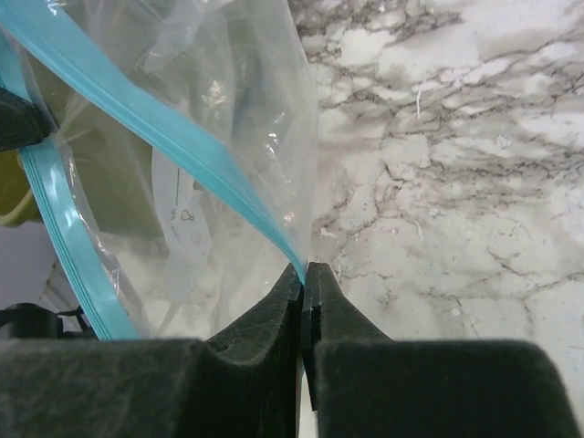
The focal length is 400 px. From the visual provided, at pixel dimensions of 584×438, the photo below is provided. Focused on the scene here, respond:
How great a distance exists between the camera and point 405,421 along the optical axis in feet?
0.096

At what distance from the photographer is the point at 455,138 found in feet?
0.954

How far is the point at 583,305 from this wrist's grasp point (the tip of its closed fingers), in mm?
176

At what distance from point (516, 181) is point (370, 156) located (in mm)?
122

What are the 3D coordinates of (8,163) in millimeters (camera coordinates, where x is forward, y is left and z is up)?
(522, 352, 69)

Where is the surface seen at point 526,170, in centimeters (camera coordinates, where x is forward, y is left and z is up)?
(25.1, -15.8, 3.3)

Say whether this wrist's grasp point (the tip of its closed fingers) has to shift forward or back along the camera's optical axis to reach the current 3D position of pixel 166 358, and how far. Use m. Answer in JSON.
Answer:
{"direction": "back", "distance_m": 0.115}

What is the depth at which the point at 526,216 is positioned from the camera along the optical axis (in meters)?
0.244

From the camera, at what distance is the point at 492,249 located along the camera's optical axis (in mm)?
253

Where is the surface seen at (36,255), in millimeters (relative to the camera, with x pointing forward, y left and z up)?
(688, 421, -61)

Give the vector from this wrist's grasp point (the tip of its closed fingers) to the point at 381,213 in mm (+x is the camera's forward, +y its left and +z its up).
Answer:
(168, -67, 24)

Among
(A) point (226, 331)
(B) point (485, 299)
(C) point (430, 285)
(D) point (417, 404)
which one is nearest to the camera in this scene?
(D) point (417, 404)

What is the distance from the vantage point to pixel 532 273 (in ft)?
0.768

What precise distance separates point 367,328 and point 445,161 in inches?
9.40

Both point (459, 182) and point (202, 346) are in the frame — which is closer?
point (202, 346)

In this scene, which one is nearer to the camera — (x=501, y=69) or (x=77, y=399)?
(x=77, y=399)

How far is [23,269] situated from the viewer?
0.680 m

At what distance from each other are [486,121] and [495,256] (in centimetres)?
10.0

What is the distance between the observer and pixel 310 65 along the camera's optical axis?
16.45 inches

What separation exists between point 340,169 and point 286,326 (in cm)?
28.0

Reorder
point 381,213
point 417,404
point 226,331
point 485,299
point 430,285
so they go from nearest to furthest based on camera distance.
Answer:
1. point 417,404
2. point 226,331
3. point 485,299
4. point 430,285
5. point 381,213

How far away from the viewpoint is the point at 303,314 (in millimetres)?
108

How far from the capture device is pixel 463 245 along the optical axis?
0.267 meters

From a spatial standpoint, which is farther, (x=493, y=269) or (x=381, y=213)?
(x=381, y=213)

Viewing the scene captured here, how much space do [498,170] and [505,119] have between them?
3.9 centimetres

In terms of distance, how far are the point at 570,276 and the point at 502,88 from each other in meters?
0.142

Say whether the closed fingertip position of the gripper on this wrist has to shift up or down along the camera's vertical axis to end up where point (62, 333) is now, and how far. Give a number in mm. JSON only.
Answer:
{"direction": "down", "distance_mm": 107}
